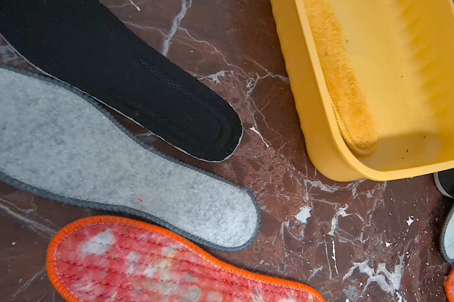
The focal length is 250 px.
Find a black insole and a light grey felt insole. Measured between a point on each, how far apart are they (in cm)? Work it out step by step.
Black insole: pixel (61, 29), depth ≈ 21.1 cm
Light grey felt insole: pixel (46, 140), depth ≈ 19.2 cm
Difference across the image ≈ 9.0 cm
Depth difference = 21.1 - 19.2 = 1.9 cm
Straight-line distance = sqrt(difference across the image^2 + depth difference^2) = sqrt(9.0^2 + 1.9^2) = 9.2 cm
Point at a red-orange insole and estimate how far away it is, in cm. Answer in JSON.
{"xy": [124, 268], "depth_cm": 19.5}
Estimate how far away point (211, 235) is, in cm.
22.5
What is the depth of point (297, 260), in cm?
25.8
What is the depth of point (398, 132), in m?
0.350
